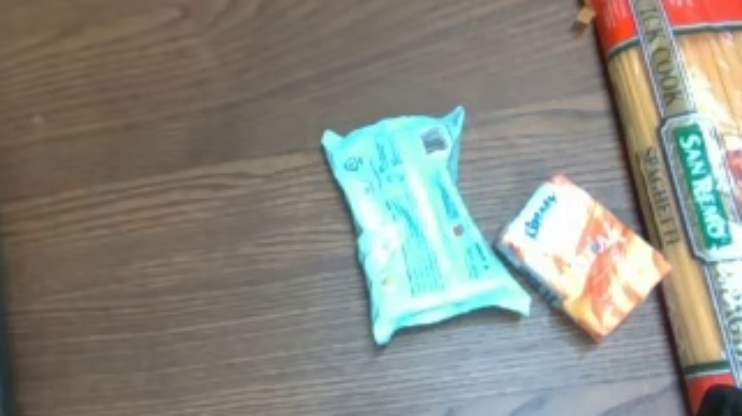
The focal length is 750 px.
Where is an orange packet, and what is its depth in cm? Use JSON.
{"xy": [581, 255], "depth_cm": 38.6}
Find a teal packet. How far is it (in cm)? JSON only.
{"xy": [419, 223], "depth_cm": 40.6}
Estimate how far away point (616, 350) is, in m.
0.39
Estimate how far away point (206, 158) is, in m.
0.47
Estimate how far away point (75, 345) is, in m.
0.44
